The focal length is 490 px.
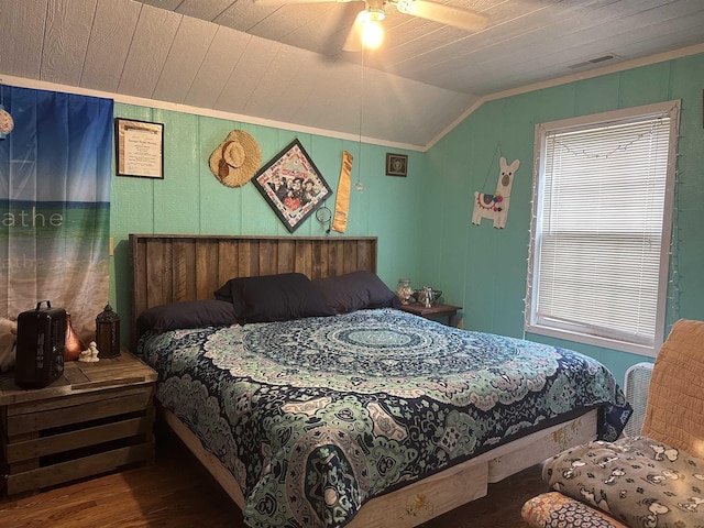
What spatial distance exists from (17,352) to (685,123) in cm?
376

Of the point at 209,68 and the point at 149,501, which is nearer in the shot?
the point at 149,501

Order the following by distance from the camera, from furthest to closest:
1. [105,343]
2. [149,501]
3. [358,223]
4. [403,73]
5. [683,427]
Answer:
[358,223], [403,73], [105,343], [149,501], [683,427]

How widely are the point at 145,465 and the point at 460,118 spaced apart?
349 centimetres

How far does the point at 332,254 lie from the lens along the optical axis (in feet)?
13.1

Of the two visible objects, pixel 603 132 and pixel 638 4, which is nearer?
pixel 638 4

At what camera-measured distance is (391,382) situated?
1.99m

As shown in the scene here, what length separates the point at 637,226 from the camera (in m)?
3.09

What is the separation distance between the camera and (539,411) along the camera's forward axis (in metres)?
2.19

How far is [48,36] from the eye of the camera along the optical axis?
2514 mm

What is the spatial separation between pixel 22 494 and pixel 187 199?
1893 millimetres

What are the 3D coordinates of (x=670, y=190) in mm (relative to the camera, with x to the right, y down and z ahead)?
(1913, -439, 2922)

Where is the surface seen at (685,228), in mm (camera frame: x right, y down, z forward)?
(1972, -211, 2873)

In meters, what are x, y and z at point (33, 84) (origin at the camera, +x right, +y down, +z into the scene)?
(-1.78, -1.01, 2.72)

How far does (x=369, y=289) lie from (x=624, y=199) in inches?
73.0

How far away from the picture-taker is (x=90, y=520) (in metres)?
2.10

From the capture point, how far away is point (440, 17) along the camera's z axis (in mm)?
2115

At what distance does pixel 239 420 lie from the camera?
1852 mm

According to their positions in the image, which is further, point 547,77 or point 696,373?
point 547,77

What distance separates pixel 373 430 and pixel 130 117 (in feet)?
8.26

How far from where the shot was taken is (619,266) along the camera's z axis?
319 centimetres

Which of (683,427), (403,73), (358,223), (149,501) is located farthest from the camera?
(358,223)

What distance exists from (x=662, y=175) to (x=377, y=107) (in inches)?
80.0
